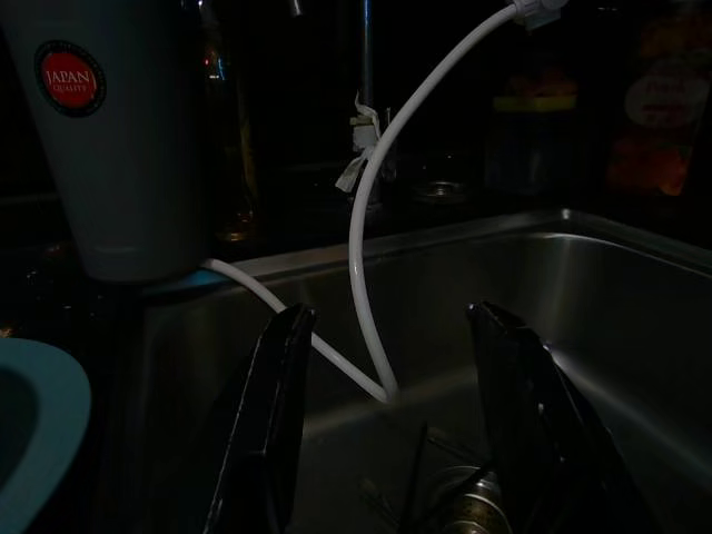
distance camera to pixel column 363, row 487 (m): 0.440
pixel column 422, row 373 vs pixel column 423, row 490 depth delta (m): 0.098
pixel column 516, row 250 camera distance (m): 0.535
